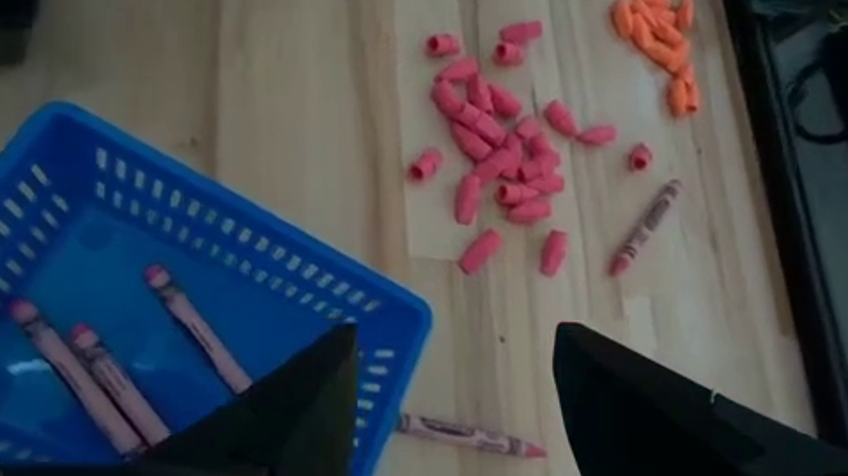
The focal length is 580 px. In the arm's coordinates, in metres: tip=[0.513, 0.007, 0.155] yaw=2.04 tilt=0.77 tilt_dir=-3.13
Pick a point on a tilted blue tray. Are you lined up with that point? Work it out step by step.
Tilted blue tray: at (100, 278)
Going straight down, the gripper lands at: (286, 395)
Error right in the image ≈ -0.078 m
Error up in the image ≈ 0.043 m
Image right, in the arm's axes = (cos(yaw), sin(yaw)) = (cos(2.04), sin(2.04)) = (-0.452, 0.892)
Image up, in the arm's axes = (-sin(yaw), cos(yaw)) = (-0.892, -0.452)
Move = error right × image right + error up × image up = -0.078 × (-0.452, 0.892) + 0.043 × (-0.892, -0.452) = (-0.003, -0.089) m
New position = tip + move = (0.513, 0.007) + (-0.003, -0.089) = (0.510, -0.082) m
Length of the move = √((-0.003)² + (-0.089)²) = 0.089 m
Lined up (within 0.02 m)? 0.089 ≥ 0.02, so no
